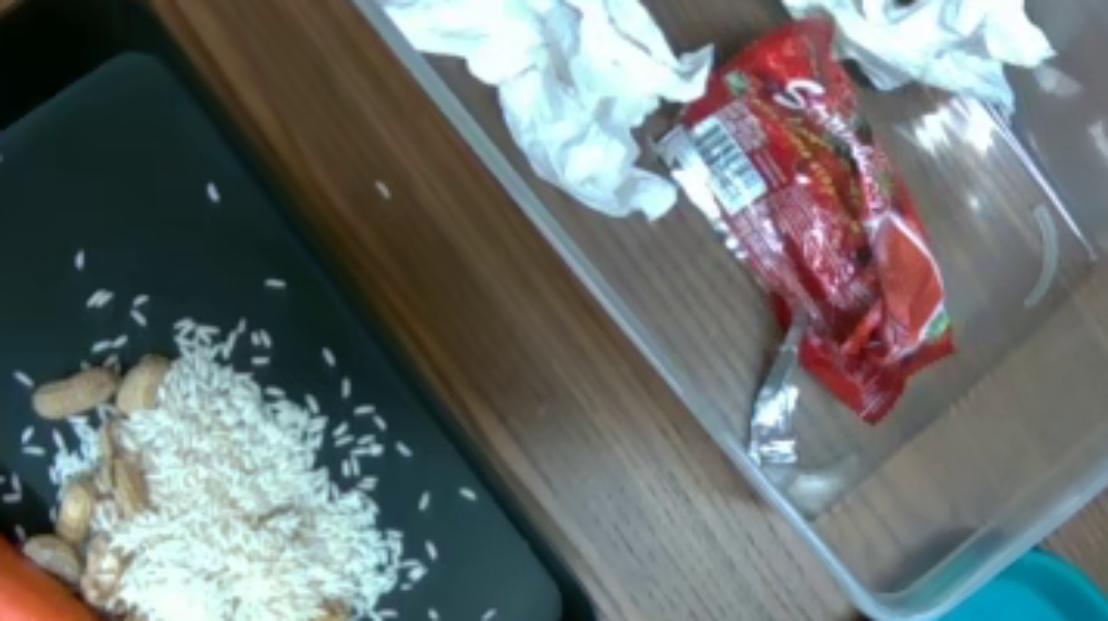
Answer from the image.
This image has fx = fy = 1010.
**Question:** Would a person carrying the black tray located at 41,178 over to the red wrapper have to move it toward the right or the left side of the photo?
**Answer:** right

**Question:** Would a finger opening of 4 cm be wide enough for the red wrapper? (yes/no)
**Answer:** no

